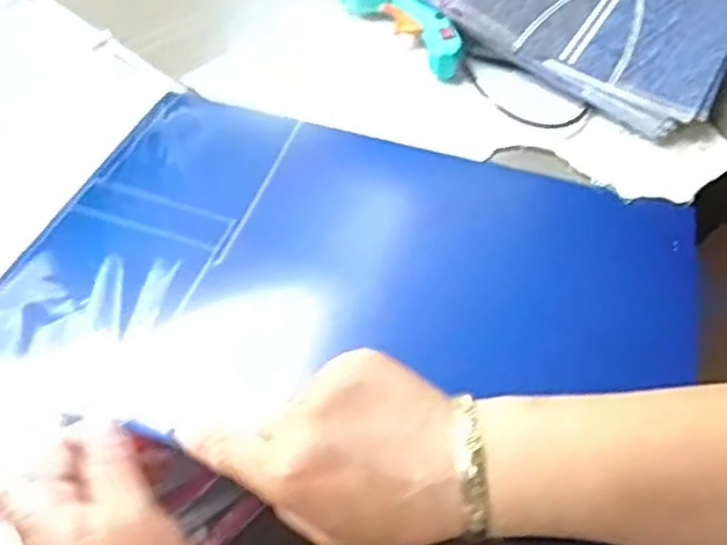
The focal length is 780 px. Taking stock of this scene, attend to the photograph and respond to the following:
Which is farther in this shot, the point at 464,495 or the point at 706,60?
the point at 706,60

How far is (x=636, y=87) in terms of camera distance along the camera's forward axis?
0.588 metres

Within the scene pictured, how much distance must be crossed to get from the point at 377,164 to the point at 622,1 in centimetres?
25.9

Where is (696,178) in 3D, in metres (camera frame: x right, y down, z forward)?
(0.243, -0.069, 0.563)

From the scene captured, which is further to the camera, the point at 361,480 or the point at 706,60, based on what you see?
the point at 706,60

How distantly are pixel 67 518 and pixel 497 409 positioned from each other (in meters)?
0.187

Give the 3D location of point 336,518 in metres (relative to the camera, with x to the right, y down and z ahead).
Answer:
(-0.011, 0.100, 0.316)

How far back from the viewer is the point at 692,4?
25.90 inches

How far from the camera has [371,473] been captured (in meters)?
0.311

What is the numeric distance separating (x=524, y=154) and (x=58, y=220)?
1.051 feet

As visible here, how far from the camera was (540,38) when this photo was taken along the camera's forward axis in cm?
60.5

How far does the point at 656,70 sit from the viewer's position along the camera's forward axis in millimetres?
596

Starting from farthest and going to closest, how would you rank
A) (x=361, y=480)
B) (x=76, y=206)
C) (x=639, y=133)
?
(x=639, y=133)
(x=76, y=206)
(x=361, y=480)

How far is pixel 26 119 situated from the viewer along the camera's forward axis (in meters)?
0.619

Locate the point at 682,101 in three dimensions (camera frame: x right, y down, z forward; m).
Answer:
(0.236, -0.127, 0.571)

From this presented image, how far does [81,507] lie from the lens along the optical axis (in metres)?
0.337

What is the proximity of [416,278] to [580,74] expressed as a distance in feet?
0.685

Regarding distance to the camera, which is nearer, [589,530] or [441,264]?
[589,530]

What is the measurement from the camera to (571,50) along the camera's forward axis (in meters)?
0.596

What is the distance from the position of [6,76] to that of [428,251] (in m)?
0.378

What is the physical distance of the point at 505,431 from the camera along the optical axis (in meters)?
0.327

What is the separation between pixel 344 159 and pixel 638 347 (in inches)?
9.20

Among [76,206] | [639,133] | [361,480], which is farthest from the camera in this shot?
[639,133]
